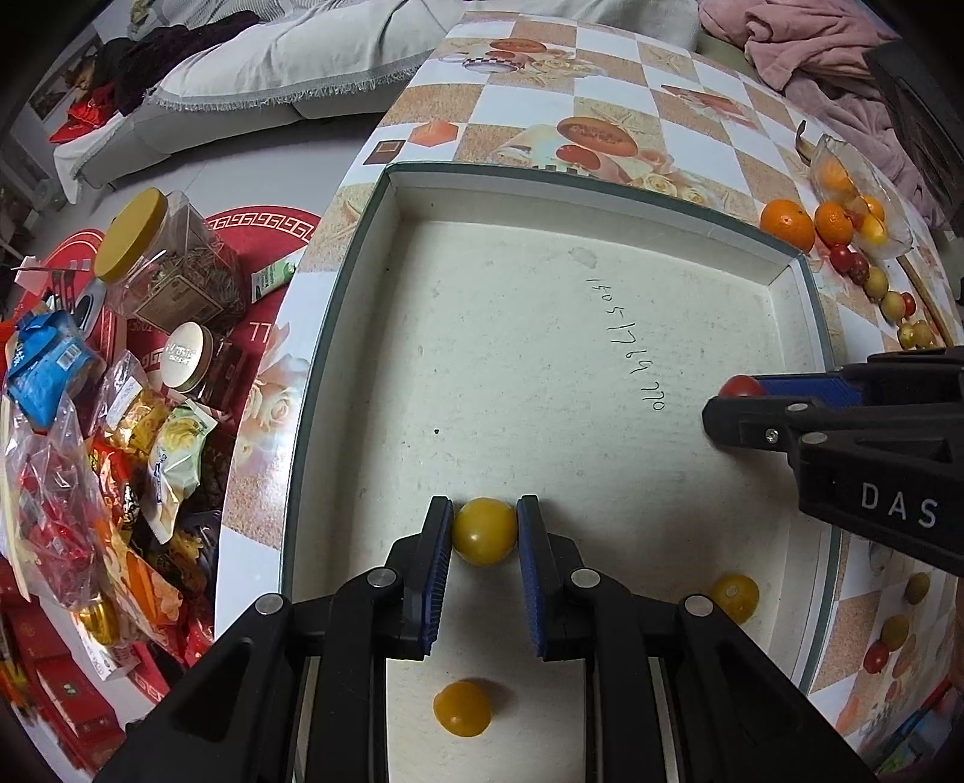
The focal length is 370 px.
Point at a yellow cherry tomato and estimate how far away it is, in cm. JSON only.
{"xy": [484, 532], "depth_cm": 11.0}
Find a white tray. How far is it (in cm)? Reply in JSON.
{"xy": [784, 283], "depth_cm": 14.3}
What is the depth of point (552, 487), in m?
0.131
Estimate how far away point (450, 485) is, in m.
0.132
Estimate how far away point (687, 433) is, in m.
0.135
